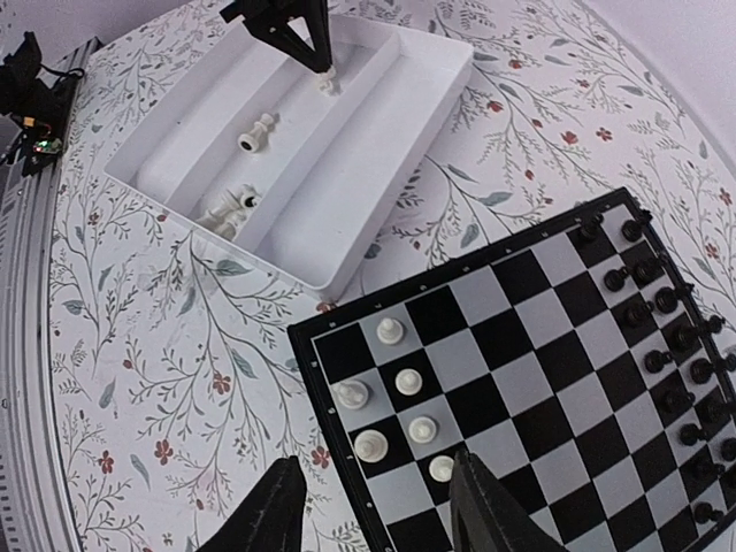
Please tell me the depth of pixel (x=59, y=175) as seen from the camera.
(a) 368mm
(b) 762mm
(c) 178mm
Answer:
(a)
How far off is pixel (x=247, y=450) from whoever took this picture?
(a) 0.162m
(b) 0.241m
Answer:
(b)
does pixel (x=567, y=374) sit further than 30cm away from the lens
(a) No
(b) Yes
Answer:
(a)
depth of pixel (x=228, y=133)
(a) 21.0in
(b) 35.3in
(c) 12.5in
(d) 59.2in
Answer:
(c)
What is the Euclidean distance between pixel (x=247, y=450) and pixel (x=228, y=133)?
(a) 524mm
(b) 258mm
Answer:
(b)
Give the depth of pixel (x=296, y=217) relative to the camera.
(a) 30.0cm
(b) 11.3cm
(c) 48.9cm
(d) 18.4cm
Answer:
(a)
